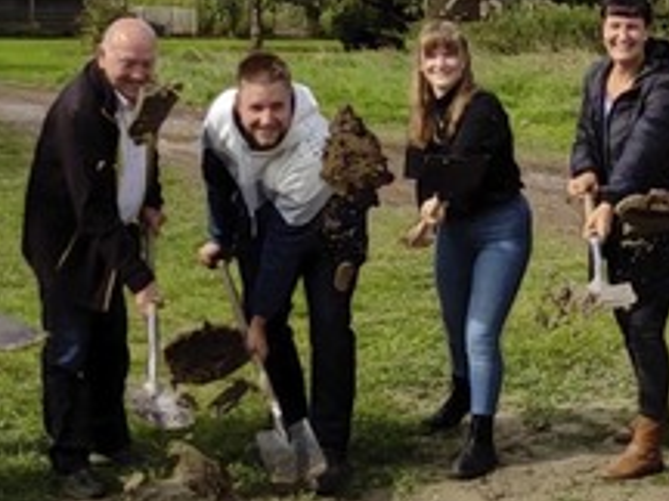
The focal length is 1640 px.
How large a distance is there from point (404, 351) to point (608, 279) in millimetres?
2309

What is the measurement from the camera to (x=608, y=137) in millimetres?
6048

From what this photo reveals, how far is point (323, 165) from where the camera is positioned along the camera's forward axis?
229 inches

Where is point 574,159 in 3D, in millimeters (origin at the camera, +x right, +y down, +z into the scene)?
(908, -346, 6195)

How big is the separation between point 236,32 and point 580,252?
3751 cm

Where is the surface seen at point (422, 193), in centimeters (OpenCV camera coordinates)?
(33, -21, 606)

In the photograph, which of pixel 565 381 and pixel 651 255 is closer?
pixel 651 255

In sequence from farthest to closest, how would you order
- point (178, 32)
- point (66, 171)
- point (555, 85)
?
point (178, 32) → point (555, 85) → point (66, 171)

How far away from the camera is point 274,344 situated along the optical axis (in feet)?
20.5

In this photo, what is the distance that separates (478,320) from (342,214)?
0.68m

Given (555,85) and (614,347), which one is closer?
(614,347)

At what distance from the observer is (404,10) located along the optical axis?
35.1 meters

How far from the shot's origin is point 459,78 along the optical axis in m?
5.95

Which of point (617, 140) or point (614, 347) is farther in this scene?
point (614, 347)

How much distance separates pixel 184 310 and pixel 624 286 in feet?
13.3

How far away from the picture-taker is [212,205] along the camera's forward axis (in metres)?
6.16

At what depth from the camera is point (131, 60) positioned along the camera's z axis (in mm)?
5741

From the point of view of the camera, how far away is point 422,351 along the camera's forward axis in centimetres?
827

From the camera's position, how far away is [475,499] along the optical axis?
5925 mm

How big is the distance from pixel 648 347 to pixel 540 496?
70 centimetres

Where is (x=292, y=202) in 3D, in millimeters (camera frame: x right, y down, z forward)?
(-148, -171, 5903)

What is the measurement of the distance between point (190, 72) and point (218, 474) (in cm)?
2130

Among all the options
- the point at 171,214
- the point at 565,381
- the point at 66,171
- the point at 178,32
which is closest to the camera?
the point at 66,171
